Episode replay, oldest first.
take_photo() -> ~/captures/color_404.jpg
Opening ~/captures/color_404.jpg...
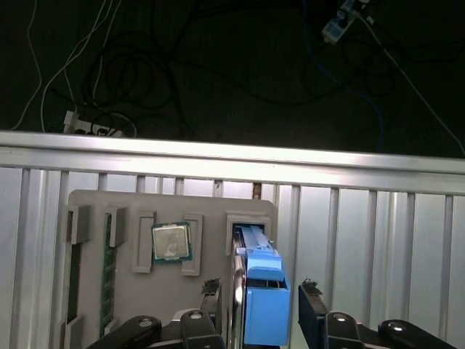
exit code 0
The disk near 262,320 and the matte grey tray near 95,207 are 8.4 inches apart.
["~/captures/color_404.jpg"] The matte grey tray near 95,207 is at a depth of 11.1 inches.
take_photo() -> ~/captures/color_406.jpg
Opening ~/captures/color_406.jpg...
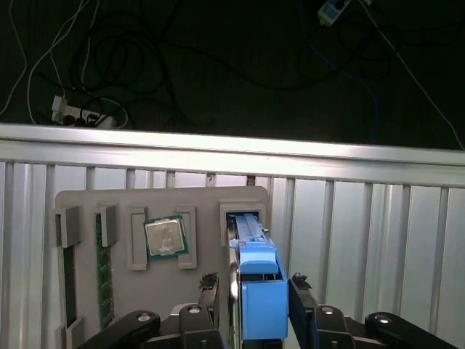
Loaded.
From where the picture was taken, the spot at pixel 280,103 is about 43.1 inches away.
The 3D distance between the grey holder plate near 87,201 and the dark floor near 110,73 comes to 38.0 inches.
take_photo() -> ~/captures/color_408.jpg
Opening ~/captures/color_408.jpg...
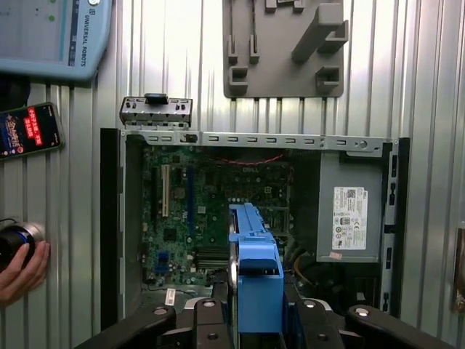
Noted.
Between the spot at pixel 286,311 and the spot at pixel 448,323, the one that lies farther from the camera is the spot at pixel 448,323.
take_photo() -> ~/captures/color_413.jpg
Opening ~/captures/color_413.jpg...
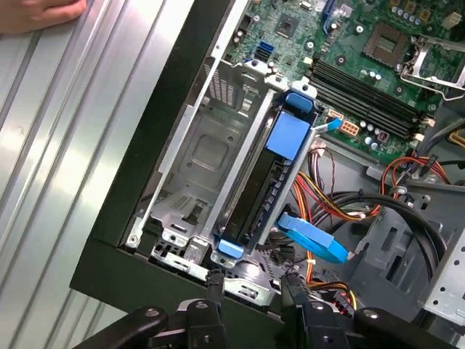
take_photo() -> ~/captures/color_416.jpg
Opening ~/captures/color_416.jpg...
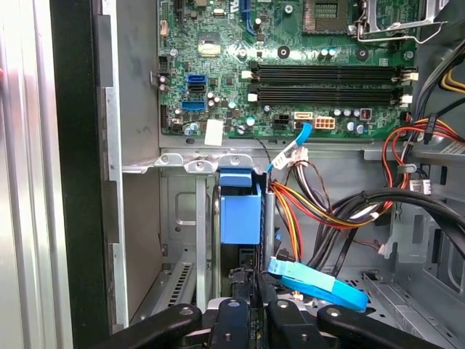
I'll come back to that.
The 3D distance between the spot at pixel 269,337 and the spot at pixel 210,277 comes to 2.5 inches.
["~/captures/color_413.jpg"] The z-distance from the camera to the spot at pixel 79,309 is 14.0 inches.
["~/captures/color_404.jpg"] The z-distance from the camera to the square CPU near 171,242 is 10.7 inches.
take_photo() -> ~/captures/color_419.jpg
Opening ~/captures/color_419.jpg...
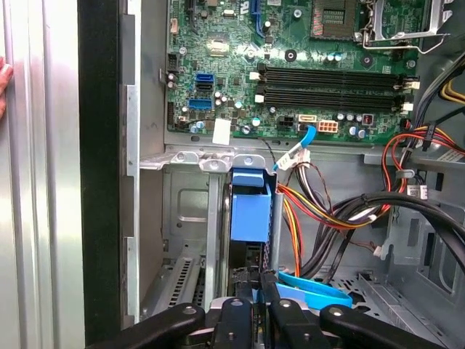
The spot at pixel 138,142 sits 5.7 inches from the camera.
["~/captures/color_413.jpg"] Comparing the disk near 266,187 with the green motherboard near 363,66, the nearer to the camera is the disk.
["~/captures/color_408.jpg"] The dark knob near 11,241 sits 17.9 inches from the camera.
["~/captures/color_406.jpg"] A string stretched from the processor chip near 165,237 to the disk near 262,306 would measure 6.1 inches.
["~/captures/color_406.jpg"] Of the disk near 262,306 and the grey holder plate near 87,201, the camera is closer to the disk.
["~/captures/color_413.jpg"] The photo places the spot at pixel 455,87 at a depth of 12.1 inches.
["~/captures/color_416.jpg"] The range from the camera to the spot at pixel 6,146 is 12.3 inches.
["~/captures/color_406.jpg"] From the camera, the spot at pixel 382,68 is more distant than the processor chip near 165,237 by 32.7 inches.
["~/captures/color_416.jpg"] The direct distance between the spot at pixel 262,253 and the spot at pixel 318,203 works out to 4.9 inches.
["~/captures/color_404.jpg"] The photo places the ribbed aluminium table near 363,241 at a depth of 11.5 inches.
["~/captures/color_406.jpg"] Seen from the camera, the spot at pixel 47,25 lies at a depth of 42.4 inches.
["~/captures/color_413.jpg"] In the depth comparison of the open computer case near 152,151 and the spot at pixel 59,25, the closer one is the open computer case near 152,151.
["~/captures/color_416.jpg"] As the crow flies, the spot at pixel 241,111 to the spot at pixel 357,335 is 8.7 inches.
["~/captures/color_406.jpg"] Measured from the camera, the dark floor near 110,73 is 42.5 inches away.
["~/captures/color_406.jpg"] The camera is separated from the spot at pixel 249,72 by 42.7 inches.
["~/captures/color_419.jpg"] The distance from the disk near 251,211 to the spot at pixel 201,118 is 6.2 inches.
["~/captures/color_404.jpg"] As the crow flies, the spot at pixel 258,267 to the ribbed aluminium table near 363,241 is 7.6 inches.
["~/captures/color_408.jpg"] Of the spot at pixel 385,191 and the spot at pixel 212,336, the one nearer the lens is the spot at pixel 212,336.
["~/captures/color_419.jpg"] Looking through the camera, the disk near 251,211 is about 6.2 inches away.
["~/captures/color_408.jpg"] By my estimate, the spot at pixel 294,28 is 19.2 inches from the camera.
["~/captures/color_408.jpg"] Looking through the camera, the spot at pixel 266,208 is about 19.1 inches away.
